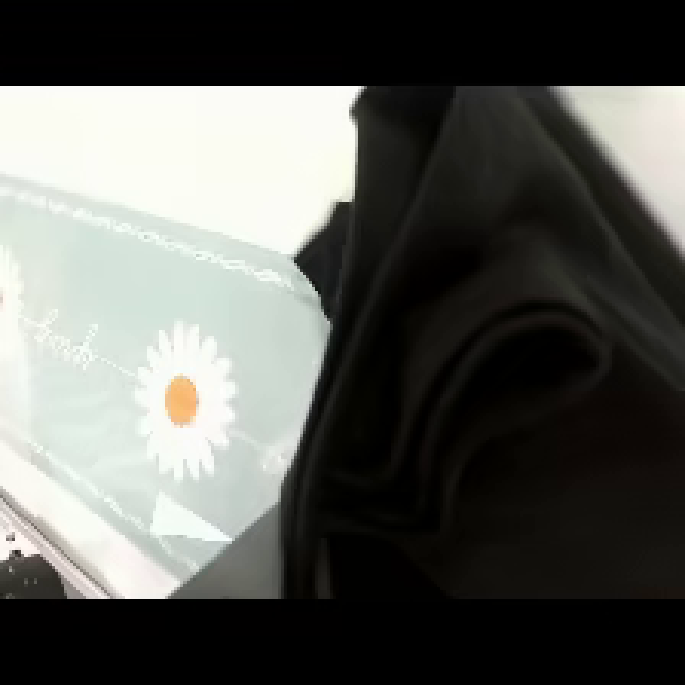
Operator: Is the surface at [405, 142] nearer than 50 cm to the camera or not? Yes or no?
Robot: yes
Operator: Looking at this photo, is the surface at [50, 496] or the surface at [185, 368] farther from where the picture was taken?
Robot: the surface at [50, 496]
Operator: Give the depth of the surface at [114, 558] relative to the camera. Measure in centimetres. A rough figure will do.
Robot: around 63 cm
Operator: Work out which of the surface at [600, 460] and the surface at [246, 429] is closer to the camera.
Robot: the surface at [600, 460]
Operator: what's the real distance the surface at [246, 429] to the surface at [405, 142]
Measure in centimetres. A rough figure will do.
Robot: around 23 cm
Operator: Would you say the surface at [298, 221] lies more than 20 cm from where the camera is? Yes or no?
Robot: yes
